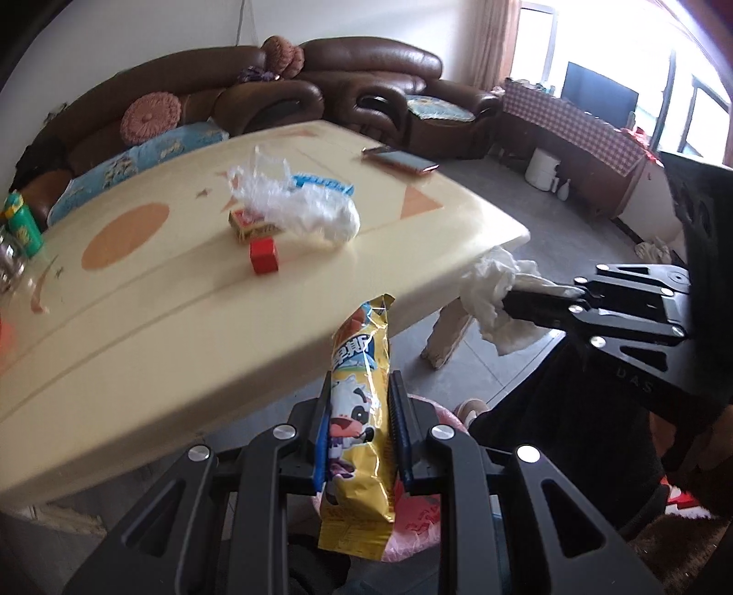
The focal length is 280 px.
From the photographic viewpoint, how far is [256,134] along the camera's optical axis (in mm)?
699

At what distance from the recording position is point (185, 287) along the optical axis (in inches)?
11.58

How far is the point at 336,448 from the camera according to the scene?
8.0 cm

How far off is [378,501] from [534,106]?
2499 mm

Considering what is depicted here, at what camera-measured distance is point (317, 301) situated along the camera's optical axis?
295 millimetres

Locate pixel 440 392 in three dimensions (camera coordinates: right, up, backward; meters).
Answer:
(0.210, -0.226, -0.724)

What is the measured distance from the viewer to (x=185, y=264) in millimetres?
320

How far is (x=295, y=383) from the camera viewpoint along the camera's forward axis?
0.290m

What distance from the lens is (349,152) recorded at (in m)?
0.590

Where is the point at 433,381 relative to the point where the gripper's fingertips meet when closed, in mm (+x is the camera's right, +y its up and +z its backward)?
(194, -164, -614)

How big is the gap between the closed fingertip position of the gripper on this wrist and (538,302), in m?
0.104

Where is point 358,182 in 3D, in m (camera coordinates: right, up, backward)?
(-0.010, 0.233, -0.482)

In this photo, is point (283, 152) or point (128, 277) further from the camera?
point (283, 152)

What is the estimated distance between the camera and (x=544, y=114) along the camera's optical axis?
141.1cm

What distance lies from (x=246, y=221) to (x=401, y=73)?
2209 mm

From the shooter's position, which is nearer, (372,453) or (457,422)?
(372,453)

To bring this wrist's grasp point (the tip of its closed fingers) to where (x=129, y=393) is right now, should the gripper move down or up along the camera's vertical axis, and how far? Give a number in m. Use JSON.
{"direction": "down", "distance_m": 0.051}

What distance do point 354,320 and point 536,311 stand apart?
0.098m

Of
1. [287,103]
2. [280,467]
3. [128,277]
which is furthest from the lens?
[287,103]

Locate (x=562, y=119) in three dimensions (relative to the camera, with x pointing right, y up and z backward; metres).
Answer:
(1.457, 1.388, -1.312)

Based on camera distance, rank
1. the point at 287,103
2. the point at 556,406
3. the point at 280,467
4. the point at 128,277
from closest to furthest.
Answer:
the point at 280,467 → the point at 128,277 → the point at 556,406 → the point at 287,103

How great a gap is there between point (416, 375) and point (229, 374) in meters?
0.598

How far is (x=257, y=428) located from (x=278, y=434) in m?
0.652

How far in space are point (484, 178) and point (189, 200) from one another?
6.151 feet

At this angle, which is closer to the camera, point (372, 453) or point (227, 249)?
point (372, 453)

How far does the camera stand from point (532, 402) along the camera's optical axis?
396 millimetres

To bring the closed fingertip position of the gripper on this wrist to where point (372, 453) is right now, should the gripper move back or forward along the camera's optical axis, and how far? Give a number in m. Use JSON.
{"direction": "back", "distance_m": 0.051}
